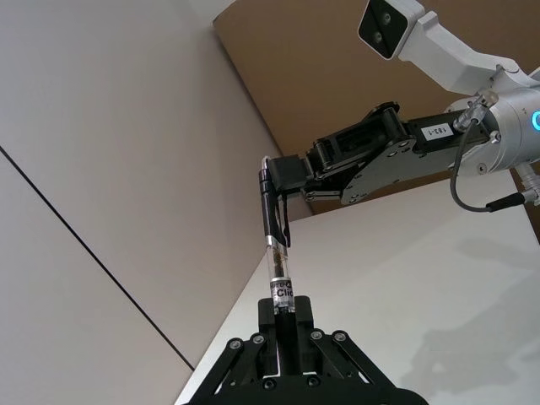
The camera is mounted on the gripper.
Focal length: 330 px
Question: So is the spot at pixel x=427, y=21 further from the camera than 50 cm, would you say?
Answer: no

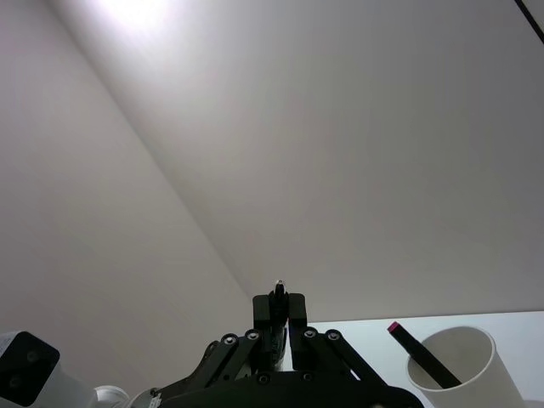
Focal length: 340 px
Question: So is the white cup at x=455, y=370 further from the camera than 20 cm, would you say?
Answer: yes

